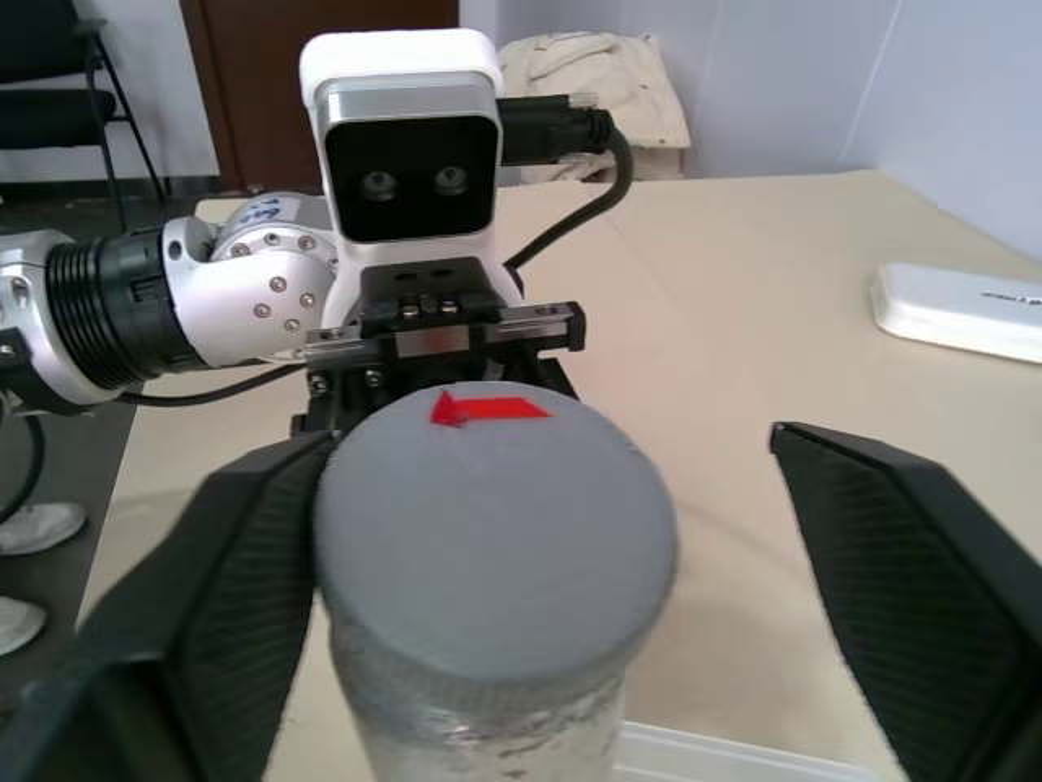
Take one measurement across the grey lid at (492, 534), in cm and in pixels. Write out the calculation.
True span ≈ 4.7 cm
Edges: (316, 534), (674, 534)
Apparent span = 674 - 316 = 358 px
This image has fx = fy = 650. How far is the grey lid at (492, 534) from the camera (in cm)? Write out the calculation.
Distance = focal length · true span / apparent span = 650 · 4.7 / 358 = 8.5 cm
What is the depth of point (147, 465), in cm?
36.7
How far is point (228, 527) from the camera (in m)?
0.07
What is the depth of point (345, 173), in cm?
16.0
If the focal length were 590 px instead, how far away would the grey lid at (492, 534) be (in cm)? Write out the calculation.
Distance = focal length · true span / apparent span = 590 · 4.7 / 358 = 7.7 cm
